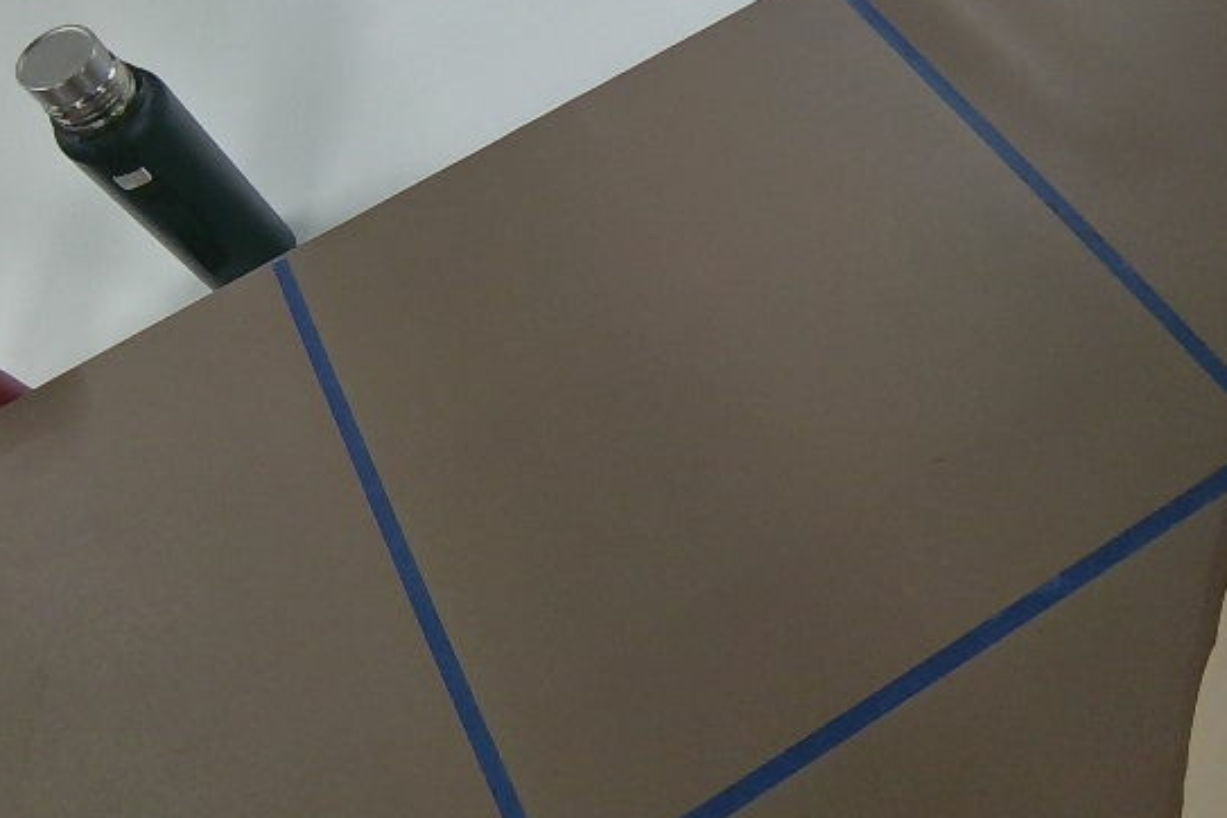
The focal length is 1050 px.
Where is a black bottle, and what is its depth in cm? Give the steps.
Location: (159, 179)
Edge pixels: (107, 193), (193, 116)
Size in the image = sqrt((193 - 107)^2 + (193 - 116)^2) = 115 px
Physical size ≈ 6.9 cm
Distance from the camera = focal length * physical size / size in the image = 1050 * 6.9 / 115 = 63.0 cm
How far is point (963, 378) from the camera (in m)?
0.547
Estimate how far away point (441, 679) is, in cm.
51.4
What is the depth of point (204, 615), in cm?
54.8
